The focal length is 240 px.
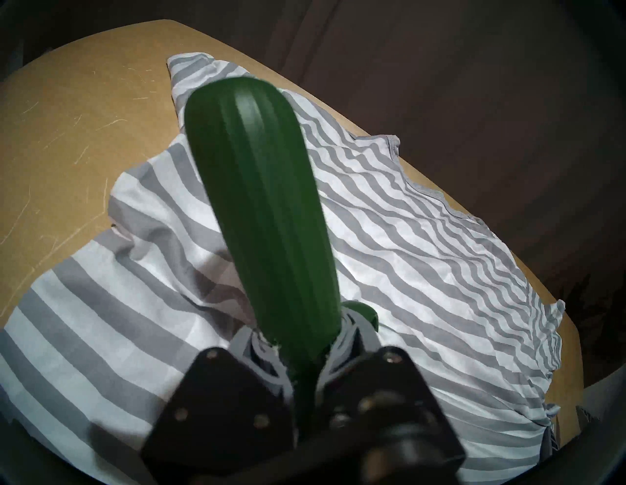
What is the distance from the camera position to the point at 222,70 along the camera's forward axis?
279 millimetres

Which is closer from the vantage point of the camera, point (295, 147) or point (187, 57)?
point (295, 147)

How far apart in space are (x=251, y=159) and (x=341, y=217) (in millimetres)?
183

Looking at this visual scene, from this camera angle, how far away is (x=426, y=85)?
0.75 m

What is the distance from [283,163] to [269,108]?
15 mm

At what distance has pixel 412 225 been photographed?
28.3cm

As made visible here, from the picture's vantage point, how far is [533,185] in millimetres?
796

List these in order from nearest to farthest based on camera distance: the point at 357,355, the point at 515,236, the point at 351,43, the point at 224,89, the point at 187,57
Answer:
the point at 224,89, the point at 357,355, the point at 187,57, the point at 351,43, the point at 515,236

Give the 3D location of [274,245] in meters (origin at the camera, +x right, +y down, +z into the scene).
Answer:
(-0.010, 0.001, 0.071)

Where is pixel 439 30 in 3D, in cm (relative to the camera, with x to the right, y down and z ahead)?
(41.8, -67.4, 61.3)

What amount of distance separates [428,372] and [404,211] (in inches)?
7.23

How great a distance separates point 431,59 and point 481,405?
945 mm

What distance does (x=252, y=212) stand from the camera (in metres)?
0.07

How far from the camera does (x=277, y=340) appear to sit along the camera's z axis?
0.09m

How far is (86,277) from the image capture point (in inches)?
4.55

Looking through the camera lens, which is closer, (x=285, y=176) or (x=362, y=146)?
(x=285, y=176)

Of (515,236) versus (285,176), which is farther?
(515,236)

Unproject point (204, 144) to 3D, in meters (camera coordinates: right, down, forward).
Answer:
(-0.028, -0.026, 0.061)

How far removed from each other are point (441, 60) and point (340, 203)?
2.669 feet

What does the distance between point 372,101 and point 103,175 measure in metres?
0.93

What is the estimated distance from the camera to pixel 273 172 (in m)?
0.07

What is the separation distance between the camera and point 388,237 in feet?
0.83

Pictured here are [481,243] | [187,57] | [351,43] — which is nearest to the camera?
[187,57]
